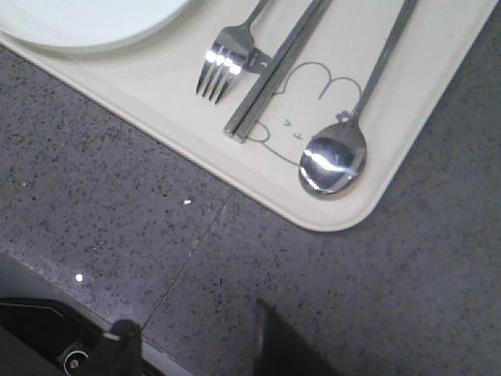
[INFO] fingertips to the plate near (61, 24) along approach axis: 9.8 inches
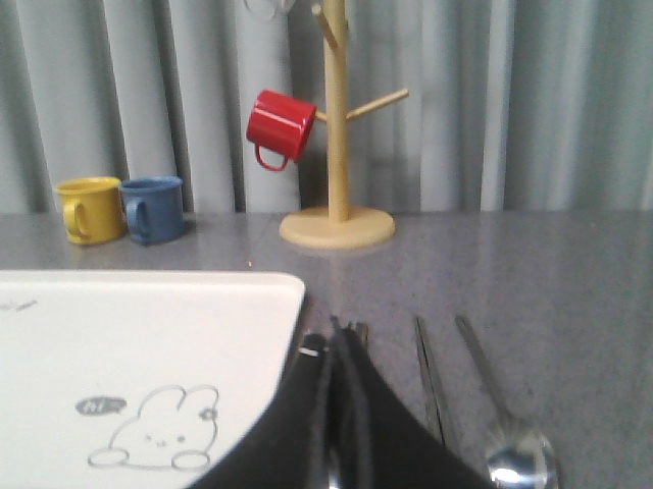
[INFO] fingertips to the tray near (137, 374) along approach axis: 7.7 inches
